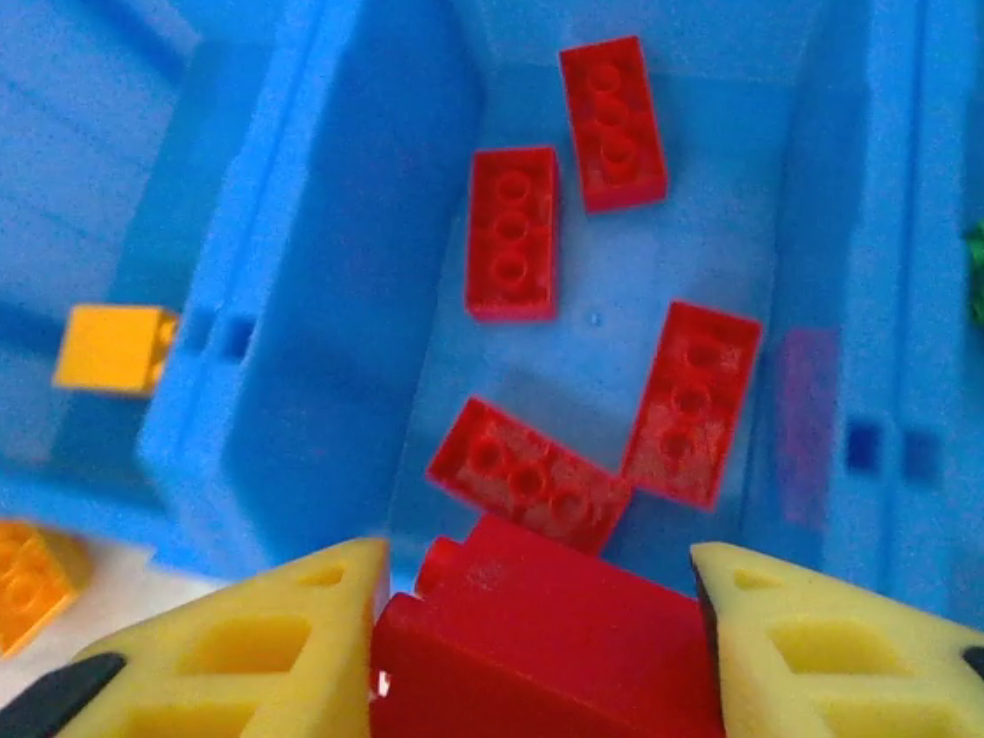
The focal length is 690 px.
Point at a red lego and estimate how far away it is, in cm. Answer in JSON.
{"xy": [617, 144], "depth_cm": 26.0}
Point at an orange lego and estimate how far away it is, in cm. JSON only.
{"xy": [32, 571], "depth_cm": 25.5}
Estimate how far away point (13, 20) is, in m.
0.248
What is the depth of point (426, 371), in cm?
26.9
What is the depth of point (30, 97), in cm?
25.8
